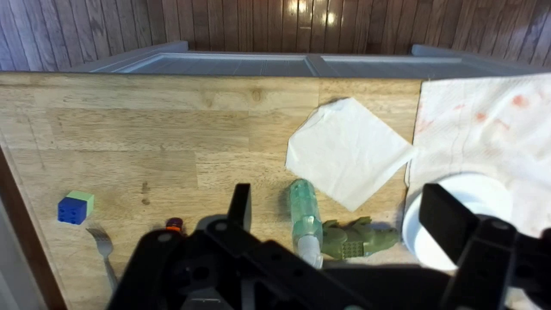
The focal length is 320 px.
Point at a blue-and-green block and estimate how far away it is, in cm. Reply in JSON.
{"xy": [75, 206], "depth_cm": 46.7}
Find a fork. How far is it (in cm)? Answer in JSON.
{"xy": [100, 236], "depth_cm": 53.0}
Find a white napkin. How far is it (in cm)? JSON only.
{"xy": [349, 152], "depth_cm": 47.7}
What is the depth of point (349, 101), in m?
0.442
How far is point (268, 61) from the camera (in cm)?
81.2
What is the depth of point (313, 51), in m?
1.313
